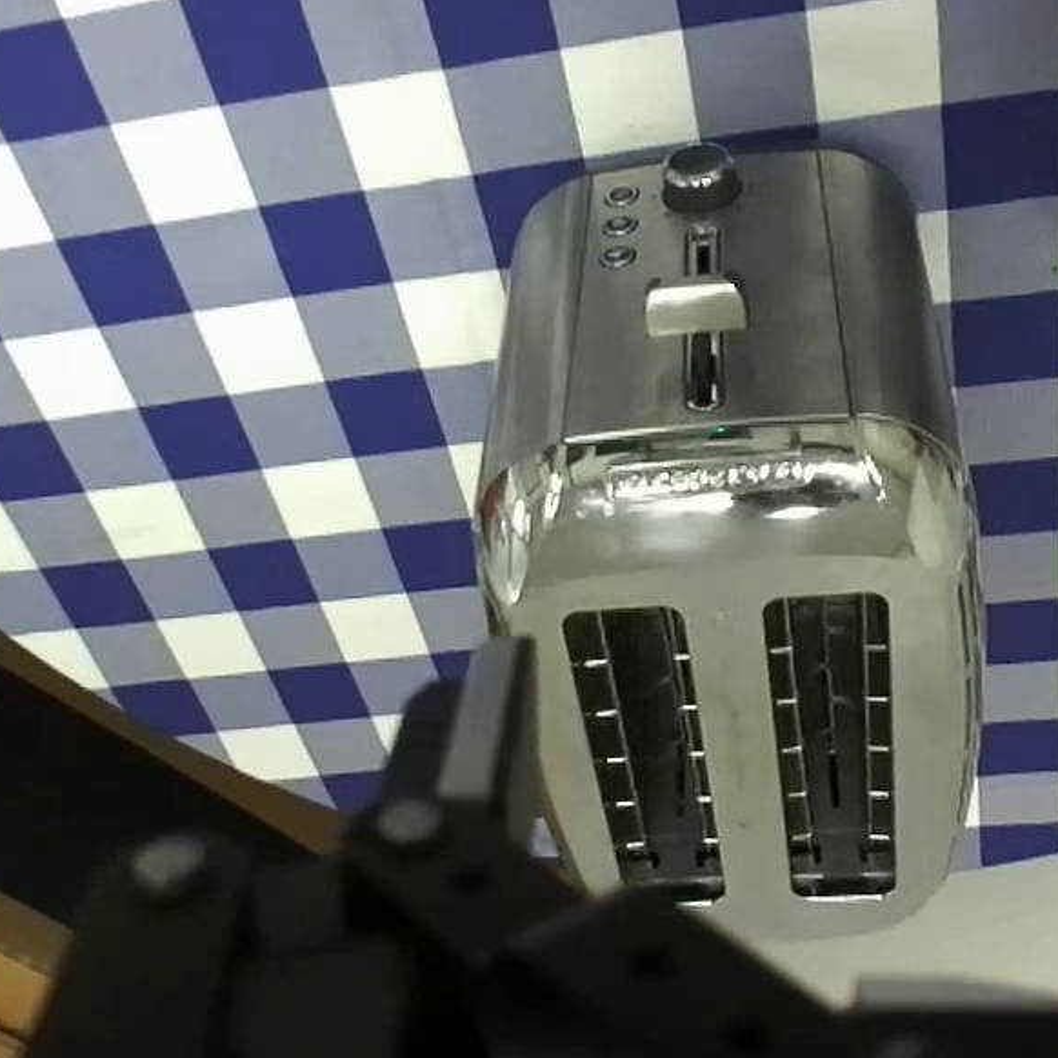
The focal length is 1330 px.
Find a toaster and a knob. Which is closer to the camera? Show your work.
Toaster: pixel (720, 504), depth ≈ 35.9 cm
Knob: pixel (695, 173), depth ≈ 43.4 cm
Compare the depths: 35.9 < 43.4
Closer to the camera: toaster
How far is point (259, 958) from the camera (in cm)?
10.5
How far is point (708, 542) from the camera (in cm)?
35.9
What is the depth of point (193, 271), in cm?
53.7
